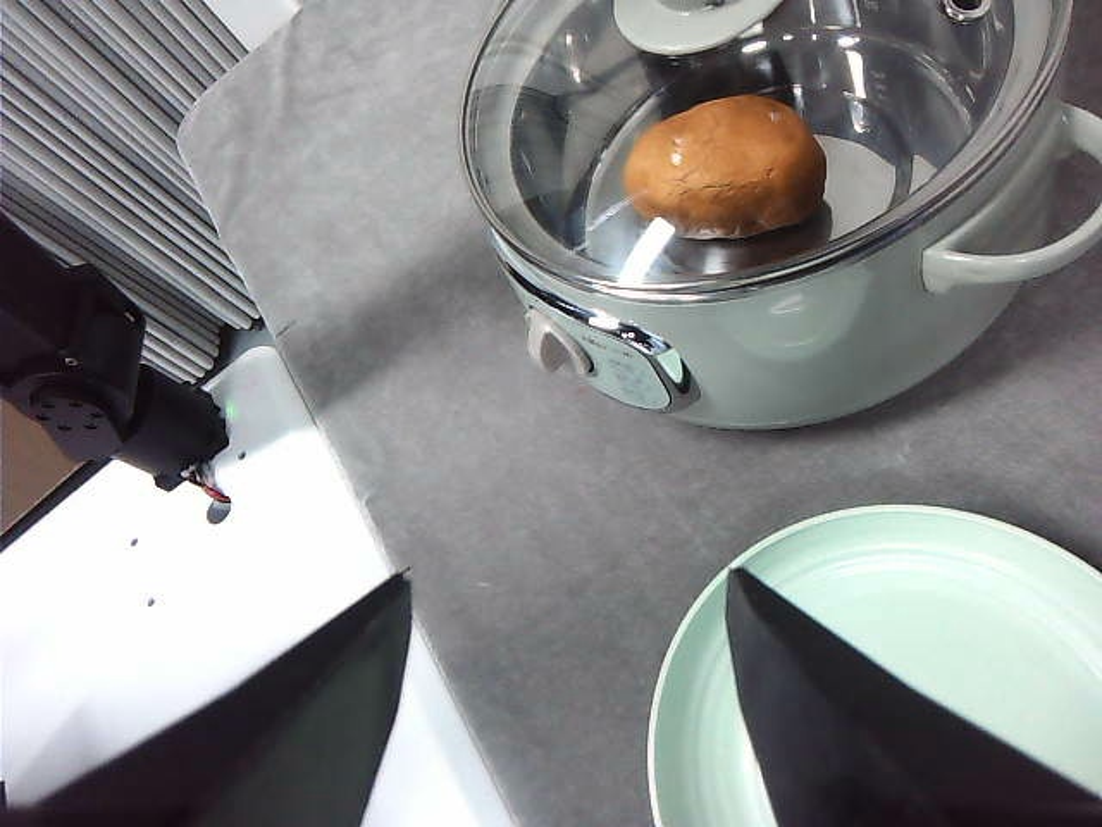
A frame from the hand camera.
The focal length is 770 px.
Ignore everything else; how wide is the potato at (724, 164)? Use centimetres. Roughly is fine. 6 centimetres
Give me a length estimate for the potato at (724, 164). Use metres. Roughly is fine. 0.09 metres
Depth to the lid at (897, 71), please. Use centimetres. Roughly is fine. 37 centimetres
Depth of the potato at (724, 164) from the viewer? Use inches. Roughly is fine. 13 inches
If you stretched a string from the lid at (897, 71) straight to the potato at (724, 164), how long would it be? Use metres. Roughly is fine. 0.11 metres
